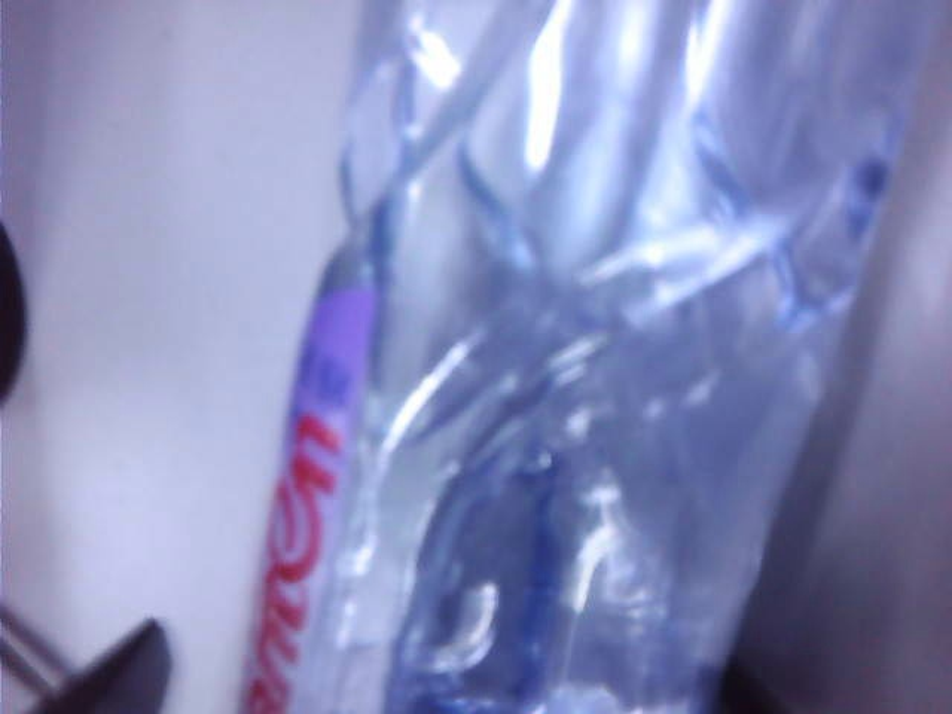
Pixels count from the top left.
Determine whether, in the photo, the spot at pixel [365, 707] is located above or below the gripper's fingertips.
below
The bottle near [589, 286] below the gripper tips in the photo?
no
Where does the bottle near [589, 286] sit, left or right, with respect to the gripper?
right
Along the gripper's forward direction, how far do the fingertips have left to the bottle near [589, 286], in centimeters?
approximately 2.9 centimeters
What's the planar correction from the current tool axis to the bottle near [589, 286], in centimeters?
right 2.4 centimeters / up 3.8 centimeters
